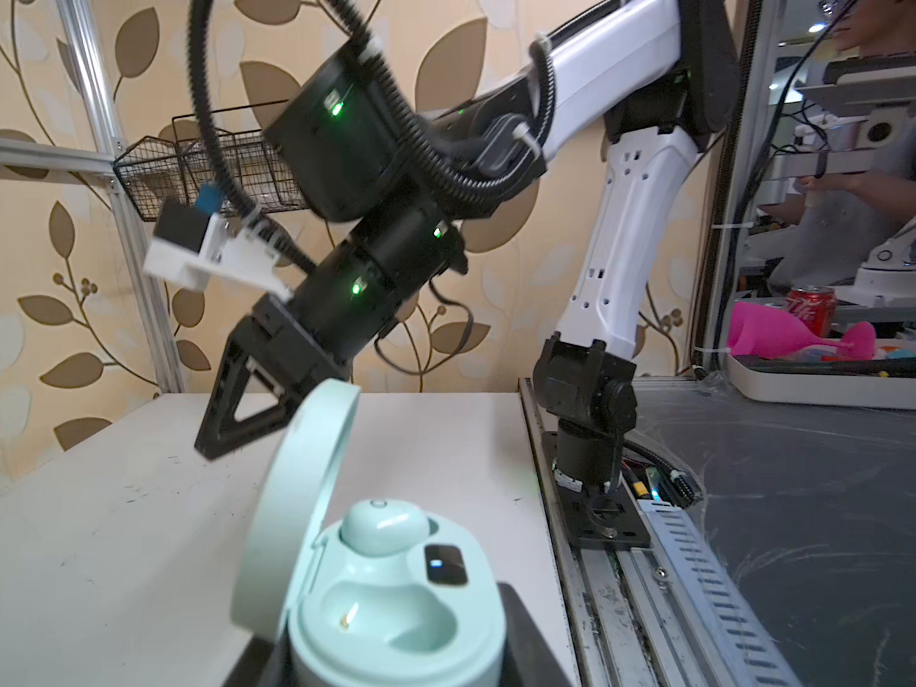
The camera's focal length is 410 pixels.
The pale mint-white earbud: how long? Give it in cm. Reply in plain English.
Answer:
The longest visible dimension of the pale mint-white earbud is 2.0 cm.
